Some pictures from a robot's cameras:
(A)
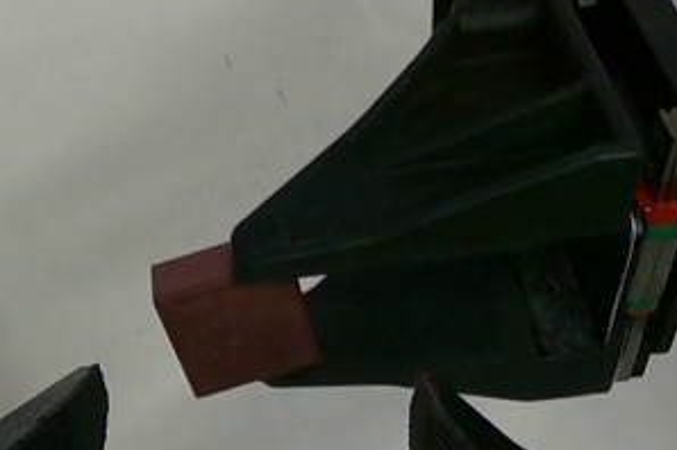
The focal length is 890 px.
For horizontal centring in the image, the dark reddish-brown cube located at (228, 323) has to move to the right.
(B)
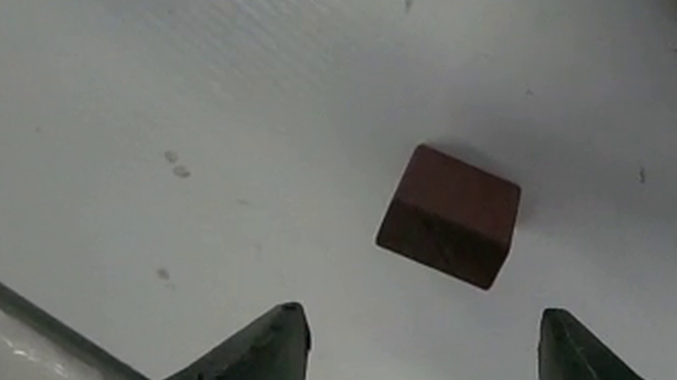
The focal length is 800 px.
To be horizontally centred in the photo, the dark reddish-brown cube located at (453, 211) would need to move left.
